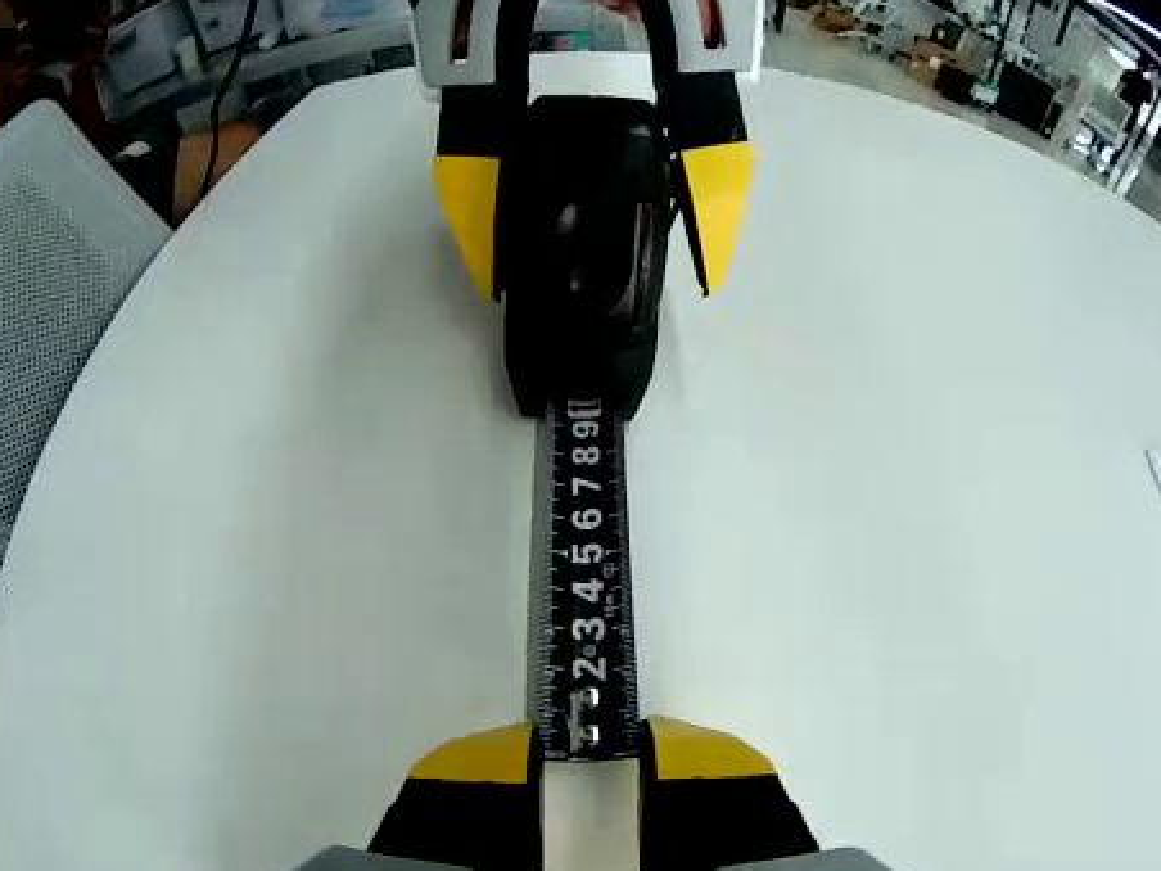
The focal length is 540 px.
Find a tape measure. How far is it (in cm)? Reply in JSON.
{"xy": [584, 712], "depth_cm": 11.4}
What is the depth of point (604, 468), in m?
0.145
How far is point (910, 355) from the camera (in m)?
0.201
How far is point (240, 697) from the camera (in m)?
0.124
